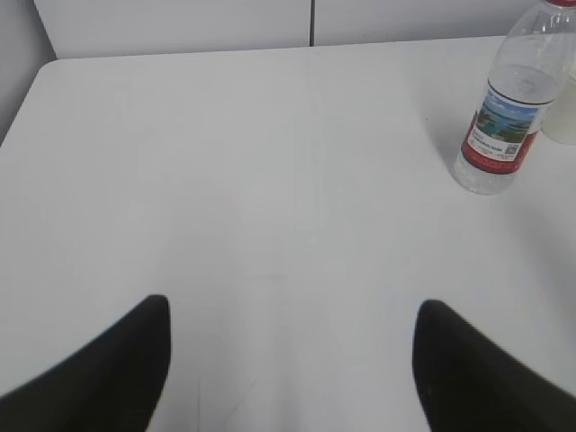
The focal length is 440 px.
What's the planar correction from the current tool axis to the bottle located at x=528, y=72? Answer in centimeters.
Move the gripper 20cm right and 4cm up.
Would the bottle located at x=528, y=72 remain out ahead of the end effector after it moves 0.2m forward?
yes
